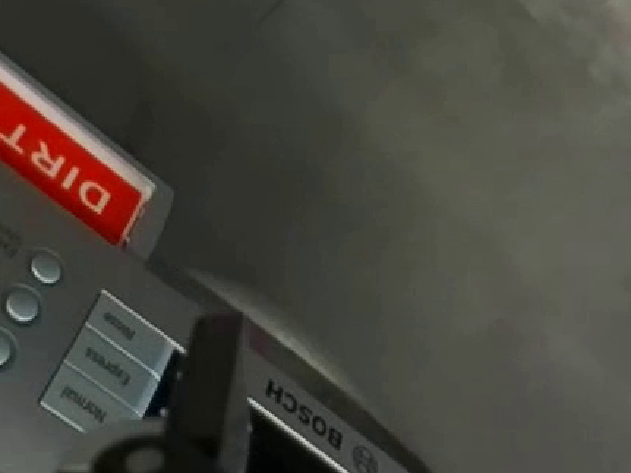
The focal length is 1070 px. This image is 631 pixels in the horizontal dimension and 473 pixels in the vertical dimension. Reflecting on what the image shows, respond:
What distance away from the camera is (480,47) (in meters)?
0.76

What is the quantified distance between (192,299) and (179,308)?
28 mm

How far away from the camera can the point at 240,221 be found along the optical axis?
0.43 meters

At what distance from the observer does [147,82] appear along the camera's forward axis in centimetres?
44.1

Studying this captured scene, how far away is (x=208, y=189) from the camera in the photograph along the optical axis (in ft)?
1.40

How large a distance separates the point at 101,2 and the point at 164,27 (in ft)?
0.11

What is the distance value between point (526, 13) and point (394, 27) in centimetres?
28.1

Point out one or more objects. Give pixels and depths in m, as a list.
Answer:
- red DIRTY sign (38,147): 0.360 m

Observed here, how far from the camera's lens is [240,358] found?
0.15 metres

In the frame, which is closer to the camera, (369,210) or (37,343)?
(37,343)

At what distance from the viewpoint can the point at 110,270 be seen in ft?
1.11

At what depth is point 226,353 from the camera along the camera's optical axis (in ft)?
0.47

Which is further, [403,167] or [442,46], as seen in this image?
[442,46]

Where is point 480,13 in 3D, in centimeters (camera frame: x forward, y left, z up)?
(81.4, -12.6, 17.0)

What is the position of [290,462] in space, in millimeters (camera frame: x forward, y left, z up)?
(350, 8, -73)

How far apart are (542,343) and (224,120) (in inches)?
8.01

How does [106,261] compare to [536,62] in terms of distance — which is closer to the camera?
[106,261]

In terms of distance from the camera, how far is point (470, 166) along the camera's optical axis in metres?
0.62
